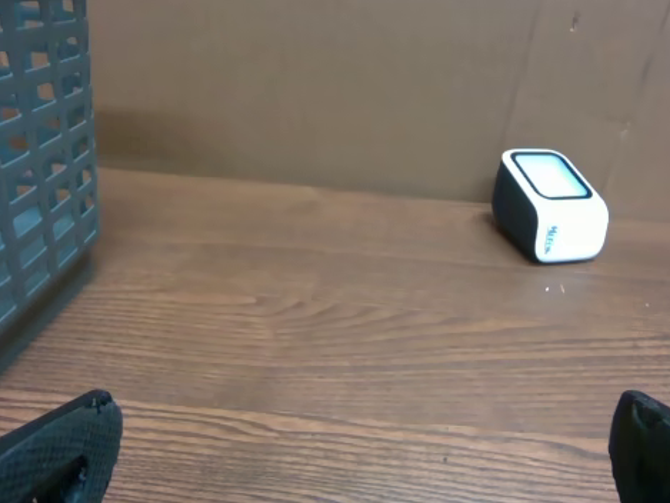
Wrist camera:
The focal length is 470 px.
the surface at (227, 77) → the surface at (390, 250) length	305 millimeters
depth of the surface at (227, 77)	586 millimeters
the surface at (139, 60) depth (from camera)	589 millimeters
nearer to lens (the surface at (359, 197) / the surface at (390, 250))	The surface at (390, 250)
